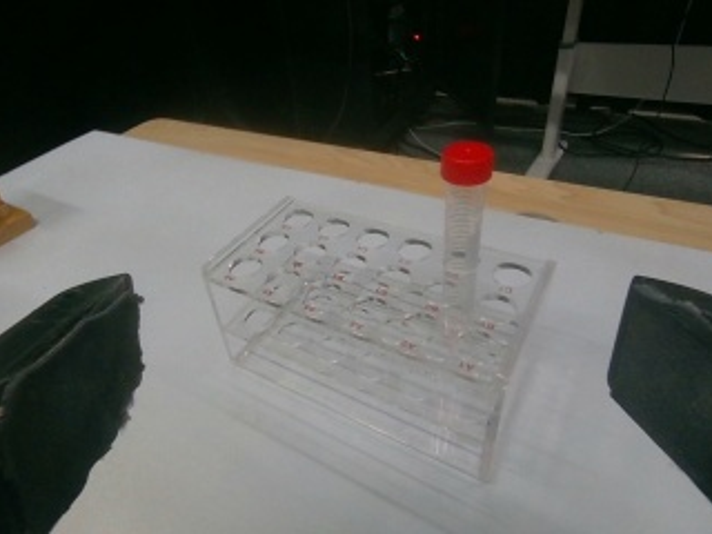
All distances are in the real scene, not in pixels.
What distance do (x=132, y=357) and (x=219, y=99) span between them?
1.678 meters

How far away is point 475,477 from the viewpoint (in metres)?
0.225

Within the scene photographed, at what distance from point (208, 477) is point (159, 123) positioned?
0.574m

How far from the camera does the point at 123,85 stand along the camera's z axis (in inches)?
54.40

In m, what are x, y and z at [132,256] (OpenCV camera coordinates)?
(-0.183, -0.008, 0.382)

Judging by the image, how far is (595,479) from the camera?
0.724ft

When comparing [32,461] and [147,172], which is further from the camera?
[147,172]

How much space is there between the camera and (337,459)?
0.235 m

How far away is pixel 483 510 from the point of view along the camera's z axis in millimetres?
213

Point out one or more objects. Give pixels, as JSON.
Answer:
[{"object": "clear rack", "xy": [354, 390]}]

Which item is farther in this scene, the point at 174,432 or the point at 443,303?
the point at 174,432

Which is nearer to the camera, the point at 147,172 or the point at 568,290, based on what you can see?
the point at 568,290

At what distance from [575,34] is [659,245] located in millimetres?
1339

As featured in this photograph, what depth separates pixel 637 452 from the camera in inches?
9.02

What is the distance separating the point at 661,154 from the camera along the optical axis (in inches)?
66.29

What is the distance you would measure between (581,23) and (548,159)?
429 millimetres

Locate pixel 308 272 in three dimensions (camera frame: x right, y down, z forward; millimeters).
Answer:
(-24, 3, 239)

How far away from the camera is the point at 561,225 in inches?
14.60
